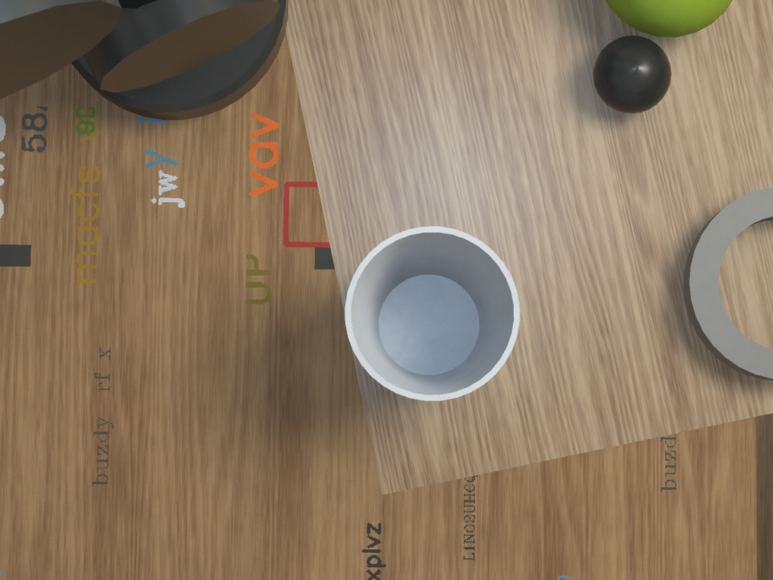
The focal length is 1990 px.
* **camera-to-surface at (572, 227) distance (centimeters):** 113.9
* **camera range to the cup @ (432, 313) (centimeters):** 113.2
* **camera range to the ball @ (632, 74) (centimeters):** 110.2
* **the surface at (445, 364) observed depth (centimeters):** 113.0
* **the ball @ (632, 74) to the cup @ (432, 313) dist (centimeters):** 17.5
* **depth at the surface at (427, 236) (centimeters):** 104.0
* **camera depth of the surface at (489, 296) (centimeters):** 108.6
